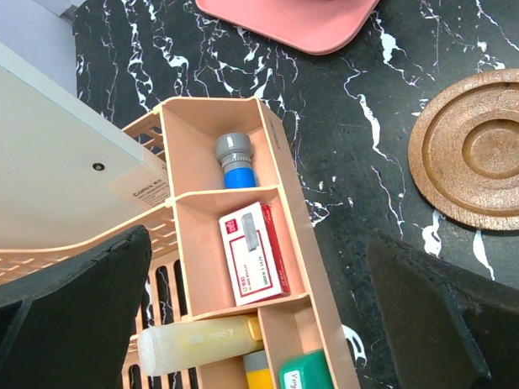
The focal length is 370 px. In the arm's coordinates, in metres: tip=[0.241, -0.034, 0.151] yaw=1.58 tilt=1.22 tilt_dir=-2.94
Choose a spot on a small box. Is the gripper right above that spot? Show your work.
Small box: at (256, 266)
Where the gripper would land: (349, 264)
Error right in the picture ≈ -0.057 m
Error up in the picture ≈ -0.002 m
Picture right, in the arm's axes = (cos(yaw), sin(yaw)) = (cos(1.58), sin(1.58)) = (-0.009, 1.000)
Picture up, in the arm's axes = (-sin(yaw), cos(yaw)) = (-1.000, -0.009)
Move = error right · picture right + error up · picture up = -0.057 · (-0.009, 1.000) + (-0.002) · (-1.000, -0.009) = (0.003, -0.057) m
Target = tip + move = (0.241, -0.034) + (0.003, -0.057) = (0.244, -0.091) m
Length of the move = √(0.003² + (-0.057)²) = 0.057 m
Lined up (within 0.02 m)? 0.057 ≥ 0.02, so no
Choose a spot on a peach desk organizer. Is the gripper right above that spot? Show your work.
Peach desk organizer: at (182, 128)
Where the gripper would land: (349, 264)
Error right in the picture ≈ -0.112 m
Error up in the picture ≈ 0.108 m
Picture right, in the arm's axes = (cos(yaw), sin(yaw)) = (cos(1.58), sin(1.58)) = (-0.009, 1.000)
Picture up, in the arm's axes = (-sin(yaw), cos(yaw)) = (-1.000, -0.009)
Move = error right · picture right + error up · picture up = -0.112 · (-0.009, 1.000) + 0.108 · (-1.000, -0.009) = (-0.107, -0.113) m
Target = tip + move = (0.241, -0.034) + (-0.107, -0.113) = (0.134, -0.147) m
Length of the move = √((-0.107)² + (-0.113)²) = 0.156 m
Lined up (within 0.02 m)? 0.156 ≥ 0.02, so no
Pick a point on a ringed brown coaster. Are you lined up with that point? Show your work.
Ringed brown coaster: at (511, 139)
Where the gripper would land: (349, 264)
Error right in the picture ≈ 0.113 m
Error up in the picture ≈ 0.073 m
Picture right, in the arm's axes = (cos(yaw), sin(yaw)) = (cos(1.58), sin(1.58)) = (-0.009, 1.000)
Picture up, in the arm's axes = (-sin(yaw), cos(yaw)) = (-1.000, -0.009)
Move = error right · picture right + error up · picture up = 0.113 · (-0.009, 1.000) + 0.073 · (-1.000, -0.009) = (-0.074, 0.112) m
Target = tip + move = (0.241, -0.034) + (-0.074, 0.112) = (0.167, 0.078) m
Length of the move = √((-0.074)² + 0.112²) = 0.134 m
Lined up (within 0.02 m)? 0.134 ≥ 0.02, so no
